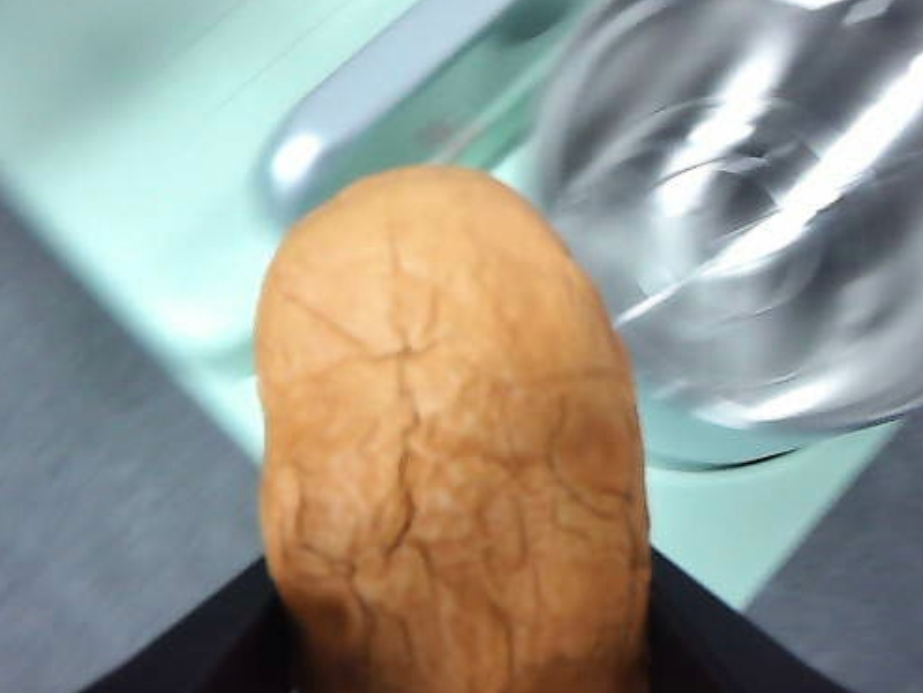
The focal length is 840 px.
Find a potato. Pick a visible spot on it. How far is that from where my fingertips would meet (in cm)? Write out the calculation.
Where the fingertips would meet: pixel (463, 566), depth ≈ 12.3 cm
Potato: pixel (455, 527), depth ≈ 9.4 cm
Ahead = object depth - fingertip depth = 9.4 - 12.3 = -2.9 cm
Right of the fingertips ≈ -0.1 cm
Down from the fingertips ≈ -1.1 cm
Distance = √(ahead² + right² + down²) = √((-2.9)² + (-0.1)² + (-1.1)²) = 3.1 cm
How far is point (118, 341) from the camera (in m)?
0.369
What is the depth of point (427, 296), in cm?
10.0
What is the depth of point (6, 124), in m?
0.296
